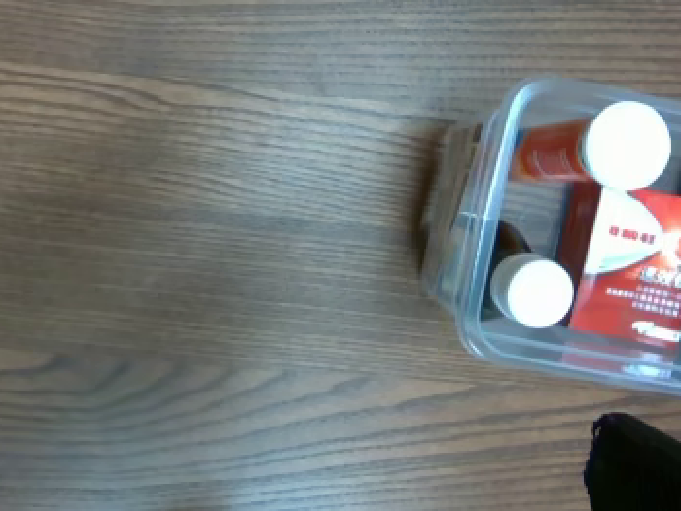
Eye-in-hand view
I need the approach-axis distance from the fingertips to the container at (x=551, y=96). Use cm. In the pointing direction, the distance still to close between the jaws and the container at (x=551, y=96) is 20.3 cm.
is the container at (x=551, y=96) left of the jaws no
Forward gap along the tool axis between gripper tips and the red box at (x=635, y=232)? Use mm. The forward offset of the red box at (x=635, y=232) from the gripper's fingertips along the gripper's pointing direction is 241 mm.
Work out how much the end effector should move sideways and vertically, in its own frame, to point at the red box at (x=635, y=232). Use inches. To line the gripper up with the red box at (x=635, y=232) in its own frame, it should move 7.7 in right and 3.7 in down.
